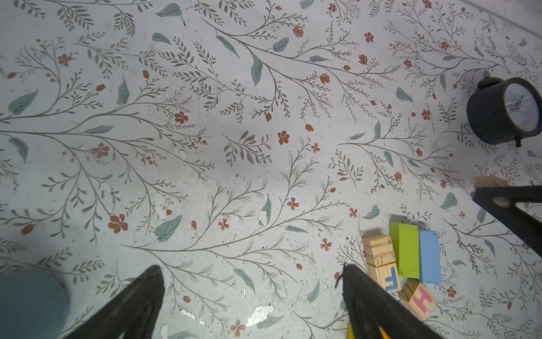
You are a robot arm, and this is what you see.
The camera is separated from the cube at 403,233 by 24.4 centimetres.
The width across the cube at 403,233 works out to 3.4 centimetres.
